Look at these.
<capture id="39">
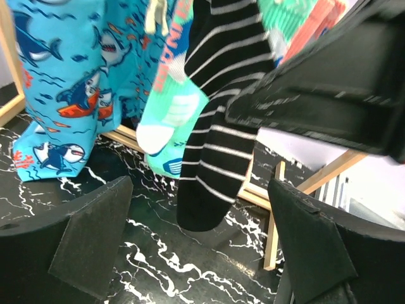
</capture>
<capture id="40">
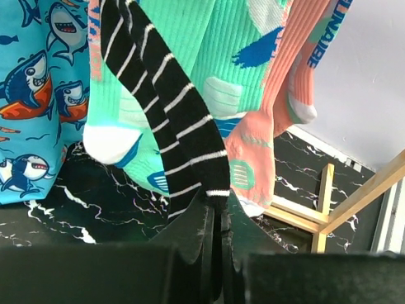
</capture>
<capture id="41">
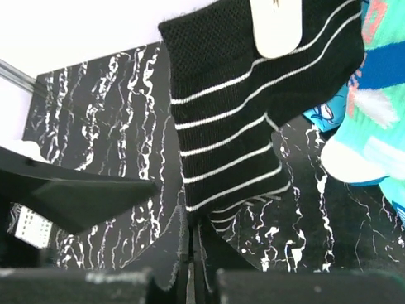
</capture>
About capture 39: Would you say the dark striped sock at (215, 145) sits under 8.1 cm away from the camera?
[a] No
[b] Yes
a

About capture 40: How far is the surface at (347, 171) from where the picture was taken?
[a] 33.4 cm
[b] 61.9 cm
b

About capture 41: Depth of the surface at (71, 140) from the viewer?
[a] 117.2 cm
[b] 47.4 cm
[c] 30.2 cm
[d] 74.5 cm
d

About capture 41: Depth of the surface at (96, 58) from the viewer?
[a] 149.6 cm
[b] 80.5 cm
b

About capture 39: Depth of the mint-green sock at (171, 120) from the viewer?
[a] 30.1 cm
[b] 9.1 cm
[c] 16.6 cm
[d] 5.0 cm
a

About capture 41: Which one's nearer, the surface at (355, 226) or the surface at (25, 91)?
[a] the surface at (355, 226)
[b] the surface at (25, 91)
a

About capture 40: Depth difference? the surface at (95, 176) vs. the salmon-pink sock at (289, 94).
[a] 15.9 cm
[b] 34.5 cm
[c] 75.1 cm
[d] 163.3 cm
a

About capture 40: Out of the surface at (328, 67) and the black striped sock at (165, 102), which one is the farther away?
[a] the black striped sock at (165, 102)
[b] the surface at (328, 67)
b

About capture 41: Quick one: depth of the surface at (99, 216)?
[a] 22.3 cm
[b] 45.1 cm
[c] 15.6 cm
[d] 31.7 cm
a

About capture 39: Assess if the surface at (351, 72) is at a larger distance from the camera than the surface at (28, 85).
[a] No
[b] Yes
a

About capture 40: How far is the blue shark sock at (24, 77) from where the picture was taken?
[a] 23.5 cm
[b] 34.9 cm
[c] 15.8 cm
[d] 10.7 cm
b

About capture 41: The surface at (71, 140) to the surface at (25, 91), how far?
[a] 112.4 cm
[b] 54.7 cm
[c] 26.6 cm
c

